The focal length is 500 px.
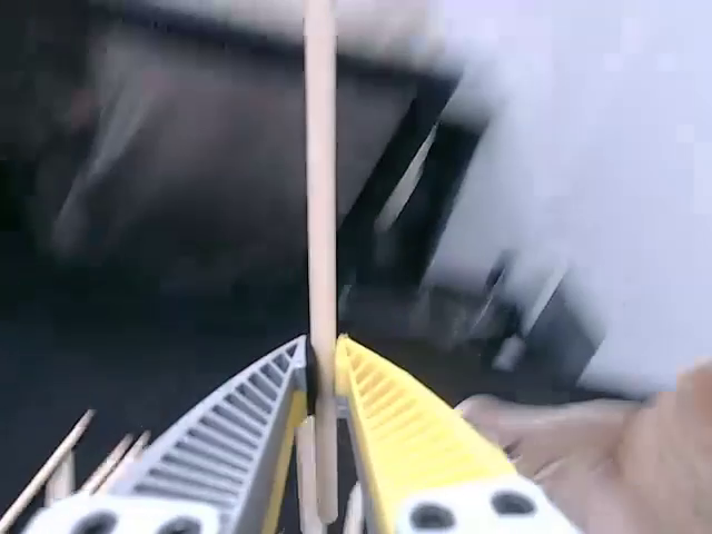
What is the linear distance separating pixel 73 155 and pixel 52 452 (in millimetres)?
265

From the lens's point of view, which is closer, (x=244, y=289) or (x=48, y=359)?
(x=48, y=359)

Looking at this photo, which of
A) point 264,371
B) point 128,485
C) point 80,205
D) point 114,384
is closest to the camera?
point 128,485

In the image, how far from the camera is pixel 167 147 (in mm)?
462

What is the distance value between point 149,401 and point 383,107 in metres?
0.336

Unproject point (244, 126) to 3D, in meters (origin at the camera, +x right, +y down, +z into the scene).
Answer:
(-0.090, -0.122, 0.460)

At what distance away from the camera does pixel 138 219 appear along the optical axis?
495mm

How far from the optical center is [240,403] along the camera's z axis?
99 mm

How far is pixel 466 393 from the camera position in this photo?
469 mm

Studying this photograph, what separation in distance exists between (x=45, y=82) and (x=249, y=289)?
248mm

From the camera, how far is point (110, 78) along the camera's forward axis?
42.6 cm

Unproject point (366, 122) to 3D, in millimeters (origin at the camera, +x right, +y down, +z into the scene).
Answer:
(23, -136, 501)

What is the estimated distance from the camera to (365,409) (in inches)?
3.97

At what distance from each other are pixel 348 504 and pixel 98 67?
39.0 cm

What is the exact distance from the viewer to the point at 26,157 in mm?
452

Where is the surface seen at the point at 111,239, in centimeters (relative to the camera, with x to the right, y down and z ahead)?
(-23.0, -2.1, 50.3)

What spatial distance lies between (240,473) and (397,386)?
0.122ft

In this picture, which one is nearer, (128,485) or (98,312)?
(128,485)

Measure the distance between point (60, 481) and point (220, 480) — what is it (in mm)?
280

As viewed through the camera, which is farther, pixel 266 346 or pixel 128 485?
pixel 266 346

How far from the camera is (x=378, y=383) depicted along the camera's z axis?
0.358 ft

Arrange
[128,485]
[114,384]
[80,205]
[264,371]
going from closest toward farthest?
[128,485], [264,371], [114,384], [80,205]

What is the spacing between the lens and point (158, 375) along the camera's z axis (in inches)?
15.00
